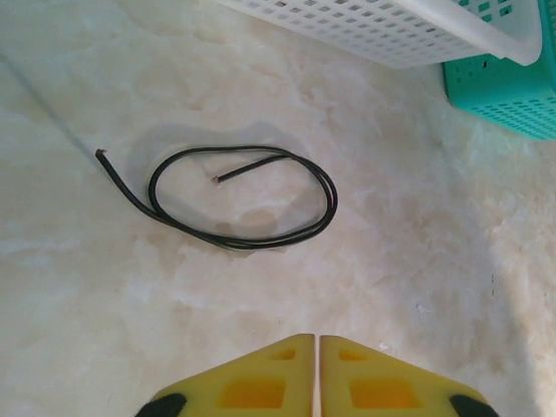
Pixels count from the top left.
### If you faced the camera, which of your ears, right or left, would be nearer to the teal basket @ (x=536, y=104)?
left

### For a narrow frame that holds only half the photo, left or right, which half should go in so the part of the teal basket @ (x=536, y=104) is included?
right

